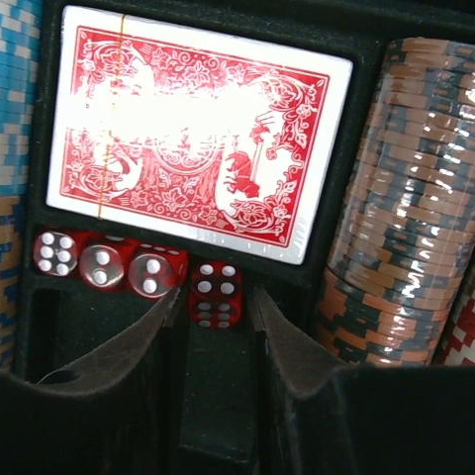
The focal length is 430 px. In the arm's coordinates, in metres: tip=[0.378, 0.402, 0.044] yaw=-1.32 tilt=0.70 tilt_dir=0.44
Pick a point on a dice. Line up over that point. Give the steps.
Dice: pixel (157, 267)
Where the gripper would land: (220, 292)
Gap right in the picture ≈ -0.020 m
Gap up in the picture ≈ 0.009 m
Picture right, in the arm's axes = (cos(yaw), sin(yaw)) = (cos(-1.32), sin(-1.32)) = (0.248, -0.969)
Picture up, in the arm's axes = (-sin(yaw), cos(yaw)) = (0.969, 0.248)
Move = gap right * picture right + gap up * picture up = -0.020 * (0.248, -0.969) + 0.009 * (0.969, 0.248) = (0.004, 0.022) m
New position = tip + move = (0.378, 0.402) + (0.004, 0.022) = (0.382, 0.424) m
Distance to move = sqrt(0.004^2 + 0.022^2) = 0.022 m
Lined up to begin with (within 0.02 m)? 0.022 >= 0.02, so no
